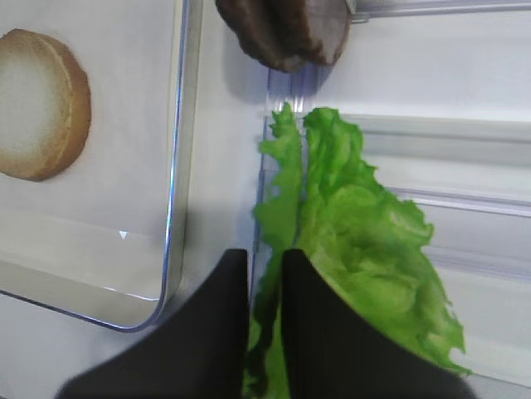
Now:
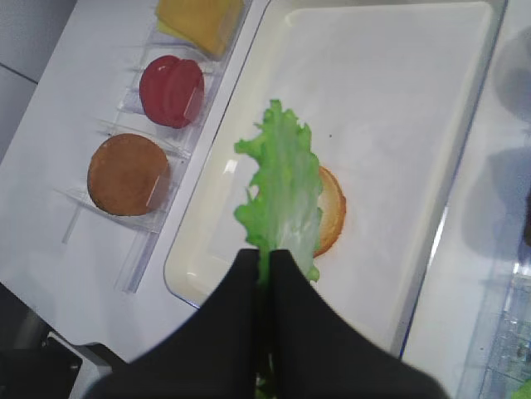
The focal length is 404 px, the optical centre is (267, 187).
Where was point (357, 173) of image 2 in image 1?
[91, 33]
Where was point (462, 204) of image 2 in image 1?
[219, 39]
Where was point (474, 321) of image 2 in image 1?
[255, 191]
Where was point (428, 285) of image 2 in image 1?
[200, 161]
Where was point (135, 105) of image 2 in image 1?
out of view
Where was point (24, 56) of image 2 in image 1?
out of view
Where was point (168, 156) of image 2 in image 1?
out of view
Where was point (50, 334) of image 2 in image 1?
out of view
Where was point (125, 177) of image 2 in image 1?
out of view
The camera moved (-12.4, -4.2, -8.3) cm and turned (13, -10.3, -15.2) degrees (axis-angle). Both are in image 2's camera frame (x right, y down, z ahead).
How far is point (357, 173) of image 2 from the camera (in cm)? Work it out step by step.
Same point in image 1: (91, 33)
Lens distortion: small
Corrected for the turn = (91, 33) rotated by (-13, 10.3, 15.2) degrees = (209, 109)
Disparity in x = 209 - 357 = -148 px
Pixels from centre = 209 - 267 = -58 px
Depth = (focal length · move right - pixels from centre · move ahead) / disparity = (404 · (-12.4) - (-58) · (-8.3)) / (-148) = (-5009.6 - 481.4) / (-148) = -5491 / (-148) = 37.1 cm
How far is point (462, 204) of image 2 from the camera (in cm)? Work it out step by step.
Same point in image 1: (219, 39)
Lens distortion: small
Corrected for the turn = (219, 39) rotated by (-13, 10.3, 15.2) degrees = (319, 138)
Disparity in x = 319 - 462 = -143 px
Pixels from centre = 319 - 267 = 52 px
Depth = (focal length · move right - pixels from centre · move ahead) / disparity = (404 · (-12.4) - 52 · (-8.3)) / (-143) = (-5009.6 - (-431.6)) / (-143) = -4578 / (-143) = 32.0 cm
